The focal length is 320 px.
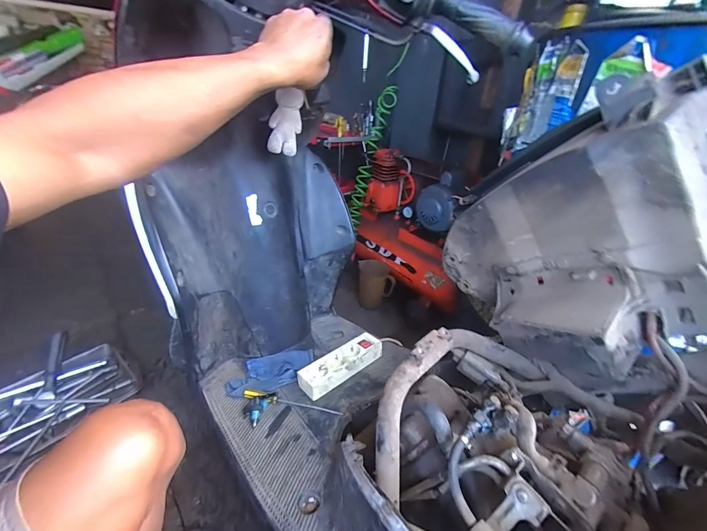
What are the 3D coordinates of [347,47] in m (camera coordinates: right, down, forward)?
(-0.019, -0.694, 1.020)

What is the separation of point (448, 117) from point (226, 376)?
3.670 feet

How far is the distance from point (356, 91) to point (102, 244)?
3.740 feet

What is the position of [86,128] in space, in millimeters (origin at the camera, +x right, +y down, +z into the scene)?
(-232, -119, 279)

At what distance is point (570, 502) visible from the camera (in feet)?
0.897

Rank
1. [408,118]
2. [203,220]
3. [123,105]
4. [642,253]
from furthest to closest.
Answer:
[408,118]
[203,220]
[642,253]
[123,105]

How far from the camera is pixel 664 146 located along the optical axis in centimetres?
28.1

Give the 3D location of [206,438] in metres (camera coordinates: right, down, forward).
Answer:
(-0.354, 0.417, 0.771)

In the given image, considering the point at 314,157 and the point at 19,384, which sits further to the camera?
the point at 19,384

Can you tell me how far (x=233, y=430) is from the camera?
54.7cm

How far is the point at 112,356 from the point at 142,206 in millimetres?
709

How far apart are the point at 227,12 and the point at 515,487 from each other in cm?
62.0

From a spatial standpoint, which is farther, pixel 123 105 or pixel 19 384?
pixel 19 384

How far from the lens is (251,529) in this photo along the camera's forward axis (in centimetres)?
62.2

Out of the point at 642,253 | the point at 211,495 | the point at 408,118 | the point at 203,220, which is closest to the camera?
the point at 642,253

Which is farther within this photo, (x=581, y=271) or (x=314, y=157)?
(x=314, y=157)

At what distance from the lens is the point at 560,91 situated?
535 millimetres

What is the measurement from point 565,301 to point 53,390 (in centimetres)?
115.6

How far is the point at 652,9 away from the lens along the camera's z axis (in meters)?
0.435

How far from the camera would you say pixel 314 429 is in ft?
1.786

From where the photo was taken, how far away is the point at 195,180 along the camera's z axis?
1.731ft

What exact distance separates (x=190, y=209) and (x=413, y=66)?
3.284 ft

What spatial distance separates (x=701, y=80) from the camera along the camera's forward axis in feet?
0.975
